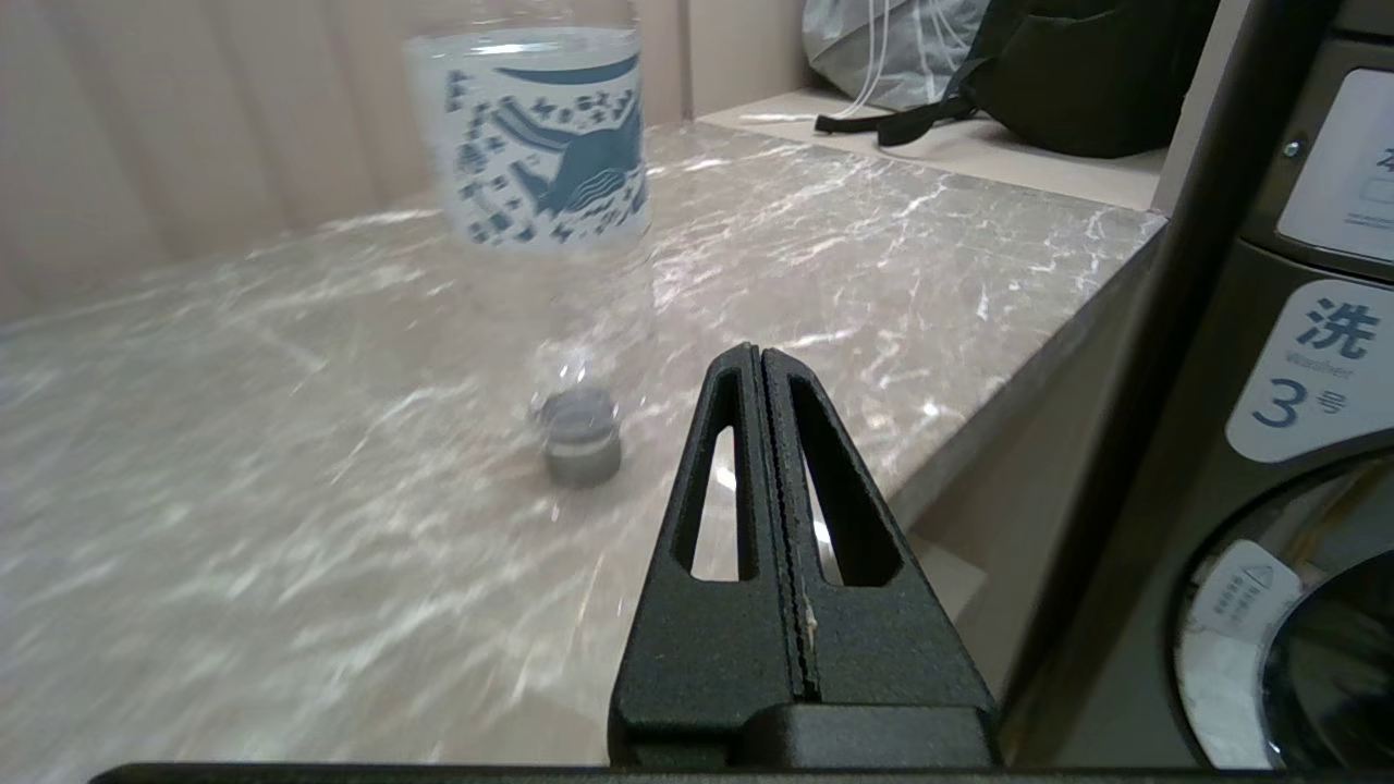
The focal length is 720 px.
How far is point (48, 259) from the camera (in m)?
0.46
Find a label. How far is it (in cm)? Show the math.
Pixel: (1337, 213)
Edges: (1335, 98), (1335, 250)
Size in the image = 250 − 98 = 152 px
Real size ≈ 9.6 cm
Distance from the camera = focal length × real size / size in the image = 720 × 9.6 / 152 = 45.5 cm
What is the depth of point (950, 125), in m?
0.76
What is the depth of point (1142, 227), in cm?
51.0
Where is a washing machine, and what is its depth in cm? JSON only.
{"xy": [1222, 668], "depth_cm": 62.6}
